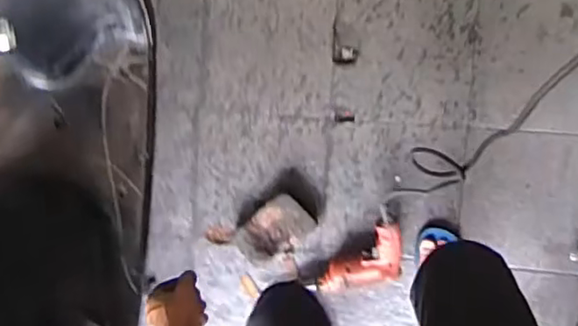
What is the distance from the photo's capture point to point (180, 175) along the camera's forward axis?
1.454 m

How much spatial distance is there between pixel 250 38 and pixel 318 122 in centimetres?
24.1

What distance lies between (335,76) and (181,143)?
0.393 metres

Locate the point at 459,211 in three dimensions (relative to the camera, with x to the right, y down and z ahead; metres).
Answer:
(0.373, 0.106, 1.346)

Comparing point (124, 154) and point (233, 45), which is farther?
point (233, 45)

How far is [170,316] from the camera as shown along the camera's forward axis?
73.6 cm

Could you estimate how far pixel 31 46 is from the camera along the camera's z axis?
107.0cm

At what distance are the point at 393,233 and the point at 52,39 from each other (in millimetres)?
744

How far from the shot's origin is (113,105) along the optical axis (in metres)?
1.122

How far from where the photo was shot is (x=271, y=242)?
1.396 m

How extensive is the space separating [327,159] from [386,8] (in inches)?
13.89

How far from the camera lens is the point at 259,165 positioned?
1.416 metres

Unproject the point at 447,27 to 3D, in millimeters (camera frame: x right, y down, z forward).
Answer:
(335, -285, 1296)

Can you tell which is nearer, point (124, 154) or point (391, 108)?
point (124, 154)

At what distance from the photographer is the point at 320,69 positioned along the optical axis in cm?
135.4

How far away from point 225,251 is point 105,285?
1.415 ft

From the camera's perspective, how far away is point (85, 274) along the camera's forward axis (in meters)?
1.021

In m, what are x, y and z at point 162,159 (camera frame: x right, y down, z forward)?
(-0.299, -0.007, 1.455)

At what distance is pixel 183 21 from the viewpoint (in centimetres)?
140.3

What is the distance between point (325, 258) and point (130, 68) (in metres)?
0.626

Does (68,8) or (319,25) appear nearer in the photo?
(68,8)
